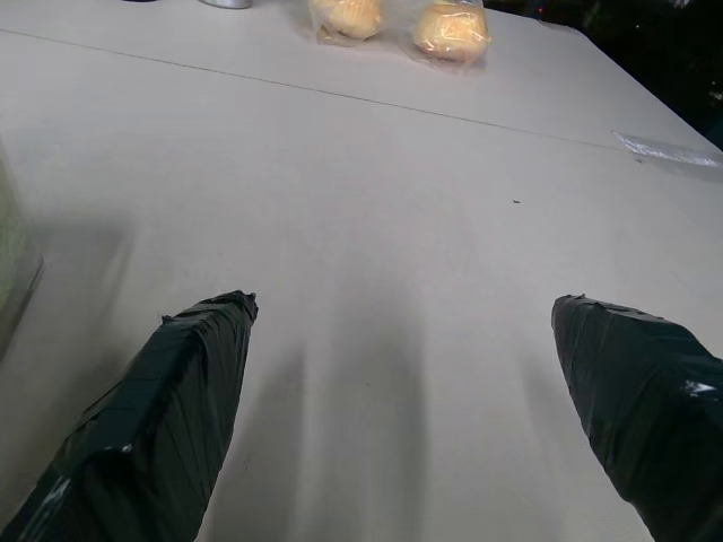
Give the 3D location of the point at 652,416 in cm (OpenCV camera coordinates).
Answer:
(4.5, 2.2, 6.7)

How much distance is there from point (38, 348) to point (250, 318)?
7.8 cm

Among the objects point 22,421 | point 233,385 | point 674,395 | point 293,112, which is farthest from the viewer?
point 293,112

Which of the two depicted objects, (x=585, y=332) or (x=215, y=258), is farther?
(x=215, y=258)

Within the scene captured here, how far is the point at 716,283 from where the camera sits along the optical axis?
0.233 m

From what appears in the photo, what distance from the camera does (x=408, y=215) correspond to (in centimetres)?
21.7

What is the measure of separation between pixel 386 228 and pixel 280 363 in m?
0.088

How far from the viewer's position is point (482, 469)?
0.129m

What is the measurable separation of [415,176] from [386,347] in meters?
0.120

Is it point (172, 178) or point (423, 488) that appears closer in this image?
point (423, 488)

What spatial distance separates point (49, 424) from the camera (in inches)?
4.61

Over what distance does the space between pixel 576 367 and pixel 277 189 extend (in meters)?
0.158

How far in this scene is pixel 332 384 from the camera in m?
0.141

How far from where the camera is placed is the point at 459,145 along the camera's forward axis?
0.288m

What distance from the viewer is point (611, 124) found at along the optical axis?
15.53 inches

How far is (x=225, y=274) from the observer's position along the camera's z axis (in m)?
0.167

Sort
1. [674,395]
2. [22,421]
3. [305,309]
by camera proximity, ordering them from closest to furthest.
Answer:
[674,395] → [22,421] → [305,309]

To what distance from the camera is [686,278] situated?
23.2 cm

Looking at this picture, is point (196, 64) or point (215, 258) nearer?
point (215, 258)

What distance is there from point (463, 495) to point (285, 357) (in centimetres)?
6.7

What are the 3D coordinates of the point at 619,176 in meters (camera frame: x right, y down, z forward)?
(0.186, -0.066, 0.312)

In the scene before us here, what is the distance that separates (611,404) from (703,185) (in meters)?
0.350

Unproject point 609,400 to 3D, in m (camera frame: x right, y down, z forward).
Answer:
(0.045, 0.023, 0.078)
